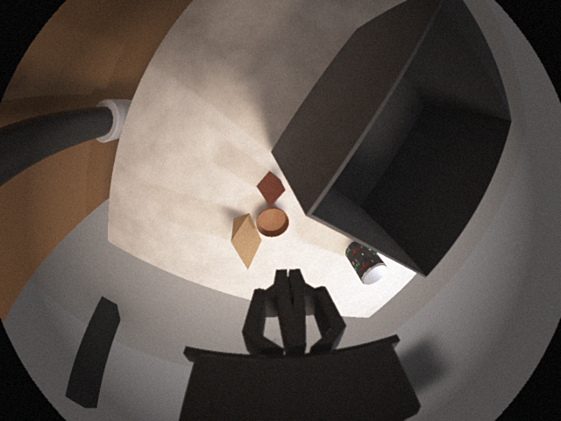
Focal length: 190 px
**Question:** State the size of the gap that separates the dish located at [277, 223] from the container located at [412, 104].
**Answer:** 8.6 cm.

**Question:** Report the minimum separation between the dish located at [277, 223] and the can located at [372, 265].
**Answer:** 19.1 cm.

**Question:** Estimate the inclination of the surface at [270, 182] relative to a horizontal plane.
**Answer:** 63 deg.

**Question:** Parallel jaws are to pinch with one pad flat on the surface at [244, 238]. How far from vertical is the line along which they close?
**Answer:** 66 deg.

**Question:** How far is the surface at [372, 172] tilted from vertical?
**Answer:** 90 deg.

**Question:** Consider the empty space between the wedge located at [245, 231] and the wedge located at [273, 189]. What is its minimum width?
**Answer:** 5.5 cm.

